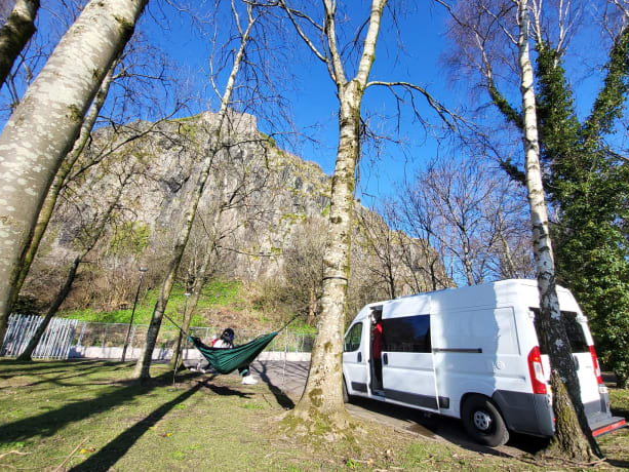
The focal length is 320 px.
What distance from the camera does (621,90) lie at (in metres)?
10.7

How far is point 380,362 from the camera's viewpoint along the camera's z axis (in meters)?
7.40

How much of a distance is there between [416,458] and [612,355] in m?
9.91

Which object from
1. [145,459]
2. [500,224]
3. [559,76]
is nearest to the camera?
[145,459]

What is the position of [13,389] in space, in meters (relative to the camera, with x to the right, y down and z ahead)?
(-5.74, 2.95, 6.64)

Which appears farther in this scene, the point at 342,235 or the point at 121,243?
the point at 121,243

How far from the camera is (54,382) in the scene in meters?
7.81

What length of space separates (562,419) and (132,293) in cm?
2648

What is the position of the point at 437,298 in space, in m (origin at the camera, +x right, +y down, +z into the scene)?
(2.34, 1.17, 5.94)

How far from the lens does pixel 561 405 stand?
3.80 m

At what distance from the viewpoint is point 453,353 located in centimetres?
539

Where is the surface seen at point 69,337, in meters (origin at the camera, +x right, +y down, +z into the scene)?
(-11.49, 4.78, 16.11)

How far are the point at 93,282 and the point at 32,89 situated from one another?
26.8 metres

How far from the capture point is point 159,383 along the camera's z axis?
27.0 ft

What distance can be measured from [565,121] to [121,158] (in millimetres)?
15839

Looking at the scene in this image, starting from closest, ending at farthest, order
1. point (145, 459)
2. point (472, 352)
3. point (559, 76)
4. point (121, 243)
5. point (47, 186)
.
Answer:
point (47, 186) → point (145, 459) → point (472, 352) → point (559, 76) → point (121, 243)

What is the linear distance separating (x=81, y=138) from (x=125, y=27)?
5.74 meters

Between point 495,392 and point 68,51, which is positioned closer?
point 68,51

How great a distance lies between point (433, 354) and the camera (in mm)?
5711

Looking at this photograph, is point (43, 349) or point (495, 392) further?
point (43, 349)

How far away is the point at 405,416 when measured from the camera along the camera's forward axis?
664 centimetres

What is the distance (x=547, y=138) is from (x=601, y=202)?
3107mm

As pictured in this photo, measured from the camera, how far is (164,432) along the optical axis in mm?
4085
